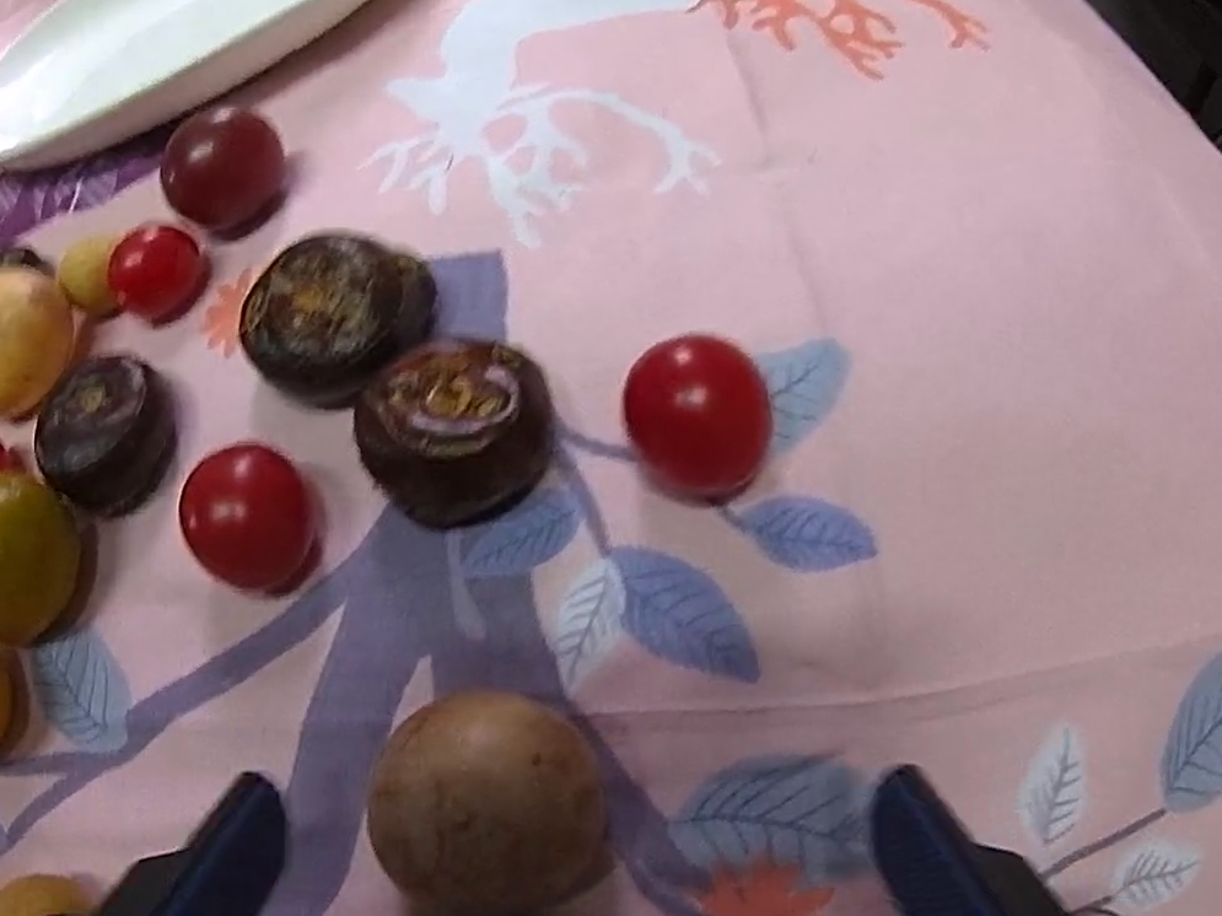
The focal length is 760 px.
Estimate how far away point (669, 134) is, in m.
0.197
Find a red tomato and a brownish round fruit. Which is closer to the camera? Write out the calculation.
Red tomato: at (696, 394), depth ≈ 14.1 cm
Brownish round fruit: at (484, 804), depth ≈ 11.2 cm
Compare the depths: 11.2 < 14.1
Answer: brownish round fruit
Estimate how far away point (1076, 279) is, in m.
0.164
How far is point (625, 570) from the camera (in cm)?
15.6
